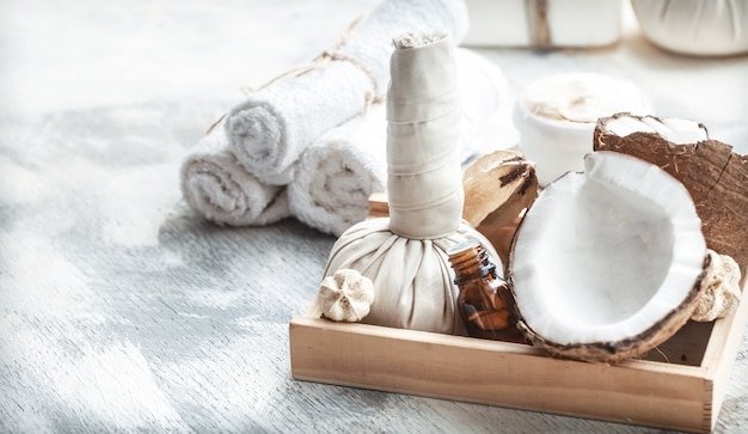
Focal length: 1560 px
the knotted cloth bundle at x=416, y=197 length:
176 mm
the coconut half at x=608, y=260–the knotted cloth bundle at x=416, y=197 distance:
119 mm
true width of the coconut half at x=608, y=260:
110 mm
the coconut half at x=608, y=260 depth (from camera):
911 mm
